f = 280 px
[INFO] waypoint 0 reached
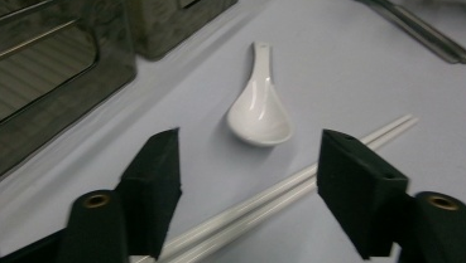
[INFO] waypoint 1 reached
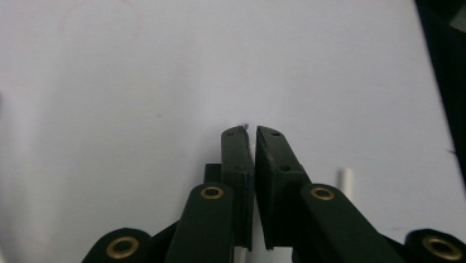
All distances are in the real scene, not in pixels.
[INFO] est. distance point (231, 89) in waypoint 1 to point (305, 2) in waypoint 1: 69 millimeters.
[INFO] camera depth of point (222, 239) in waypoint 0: 145 millimeters.
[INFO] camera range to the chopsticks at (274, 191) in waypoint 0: 167 millimeters.
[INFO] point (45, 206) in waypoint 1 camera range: 103 millimeters.
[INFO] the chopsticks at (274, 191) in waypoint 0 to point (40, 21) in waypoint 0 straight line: 154 millimeters.
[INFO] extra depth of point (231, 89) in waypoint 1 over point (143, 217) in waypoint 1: 23 millimeters.
